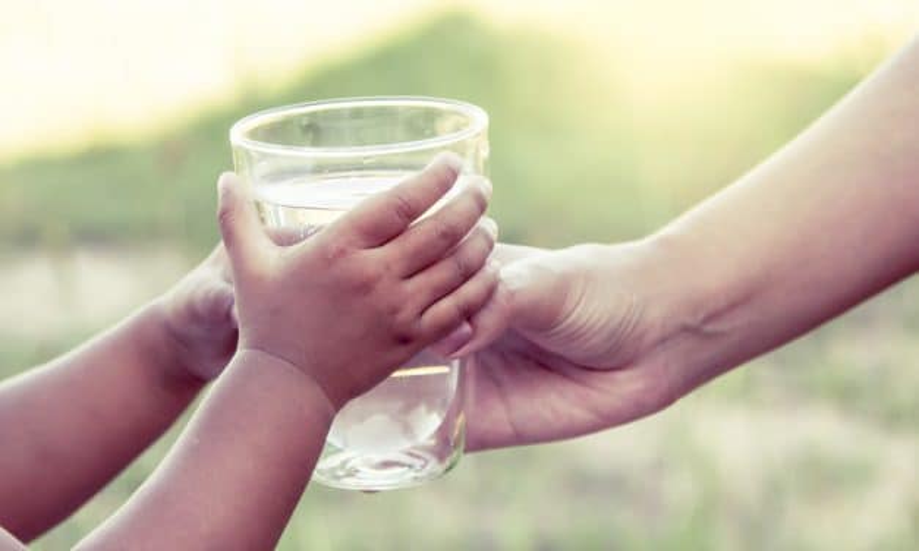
(1) Give the depth of the clear glass tumbler relative to the camera. [mm] Answer in JSON.
Solution: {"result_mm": 786}
(2) I want to know how far the spot at (x=570, y=268) is from the camera. [mm] Answer in JSON.
Solution: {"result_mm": 911}
(3) Give me the range from the camera to the spot at (x=869, y=189). [mm] Answer in JSON.
Solution: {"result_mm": 972}
(4) Depth of the spot at (x=890, y=178) from the viewer? [mm] Answer in JSON.
Solution: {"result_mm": 971}
(5) How far is the spot at (x=424, y=180) from where the picture was taken? [mm] Answer in JSON.
Solution: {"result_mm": 774}
